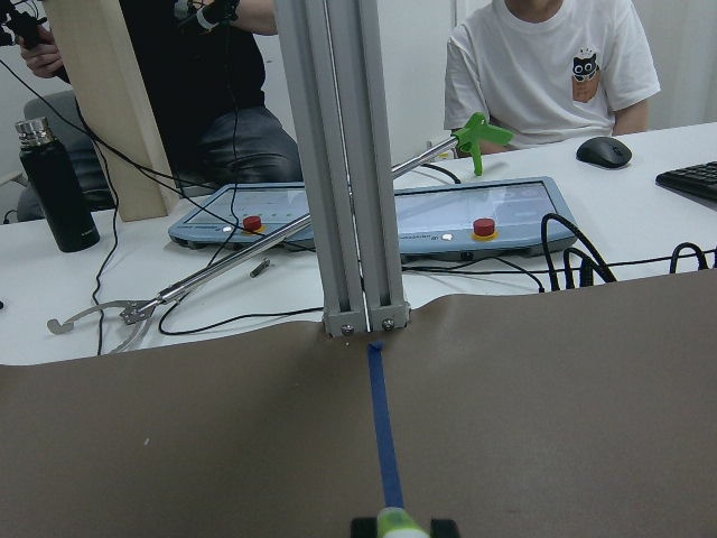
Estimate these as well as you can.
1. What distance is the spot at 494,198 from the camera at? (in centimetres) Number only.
82.3
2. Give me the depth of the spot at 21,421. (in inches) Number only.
15.0
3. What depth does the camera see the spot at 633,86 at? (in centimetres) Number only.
126.9
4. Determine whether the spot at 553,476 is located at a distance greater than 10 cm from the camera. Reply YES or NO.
YES
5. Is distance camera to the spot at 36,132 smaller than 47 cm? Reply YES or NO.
NO
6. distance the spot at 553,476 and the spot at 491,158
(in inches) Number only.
34.7
